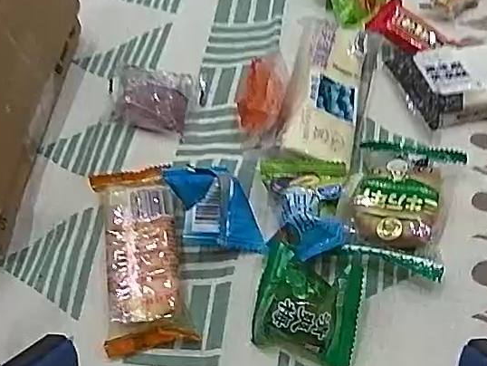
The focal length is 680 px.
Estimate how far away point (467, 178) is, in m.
0.375
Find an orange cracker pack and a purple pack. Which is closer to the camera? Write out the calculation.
Orange cracker pack: at (144, 261), depth ~ 35.1 cm
Purple pack: at (155, 98), depth ~ 41.7 cm
Comparison: 35.1 < 41.7
Answer: orange cracker pack
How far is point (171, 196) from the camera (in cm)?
37.5
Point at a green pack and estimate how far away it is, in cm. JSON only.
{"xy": [307, 306], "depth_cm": 31.5}
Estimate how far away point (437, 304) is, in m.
0.334
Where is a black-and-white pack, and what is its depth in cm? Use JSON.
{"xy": [461, 75], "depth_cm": 39.5}
